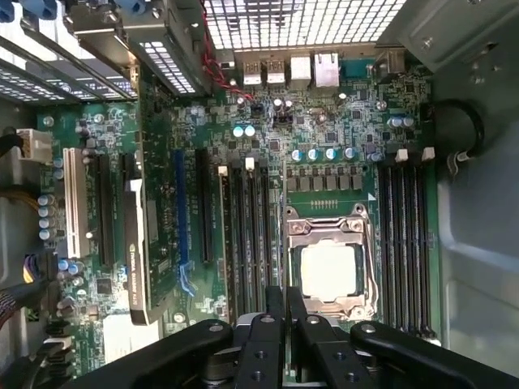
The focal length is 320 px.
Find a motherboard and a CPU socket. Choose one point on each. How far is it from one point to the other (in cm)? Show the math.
Motherboard: pixel (272, 215), depth ~ 25.7 cm
CPU socket: pixel (330, 249), depth ~ 25.1 cm
Offset across the image ~ 5.2 cm
Depth offset = 25.7 - 25.1 = 0.6 cm
Total distance = sqrt(offset across the image**2 + depth offset**2) = sqrt(5.2**2 + 0.6**2) = 5.2 cm
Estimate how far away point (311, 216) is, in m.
0.256
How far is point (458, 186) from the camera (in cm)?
23.3
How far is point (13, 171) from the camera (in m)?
0.240
